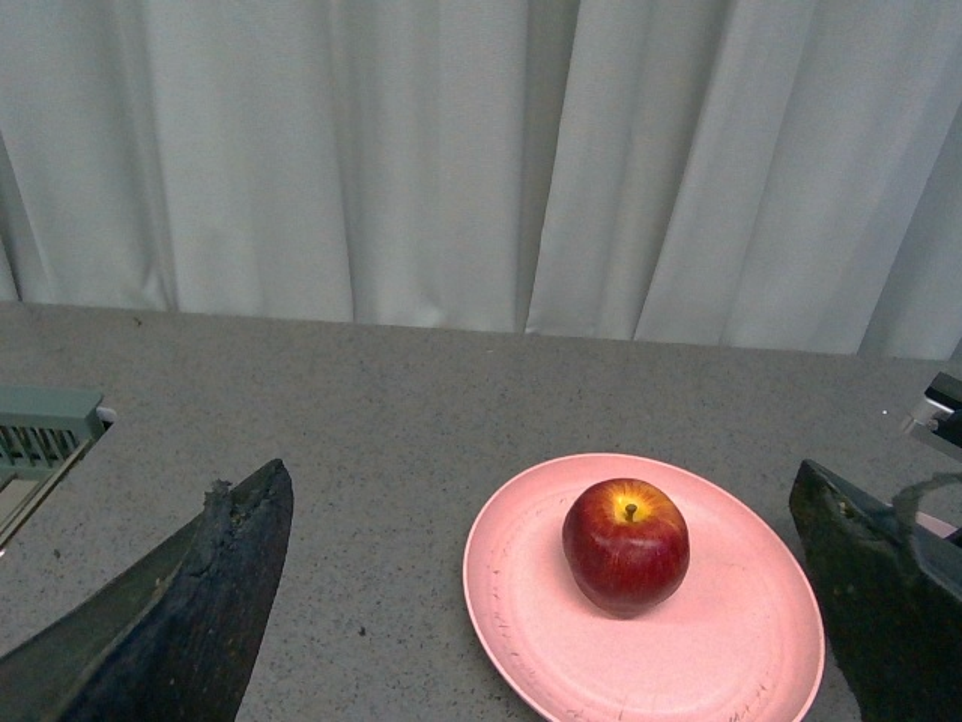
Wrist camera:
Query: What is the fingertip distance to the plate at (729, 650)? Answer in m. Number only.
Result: 0.344
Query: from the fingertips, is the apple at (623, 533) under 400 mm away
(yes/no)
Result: yes
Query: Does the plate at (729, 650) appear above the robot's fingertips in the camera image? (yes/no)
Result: no
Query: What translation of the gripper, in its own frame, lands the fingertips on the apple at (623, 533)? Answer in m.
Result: right 0.075; down 0.195; forward 0.181
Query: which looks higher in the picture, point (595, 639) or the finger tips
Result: the finger tips
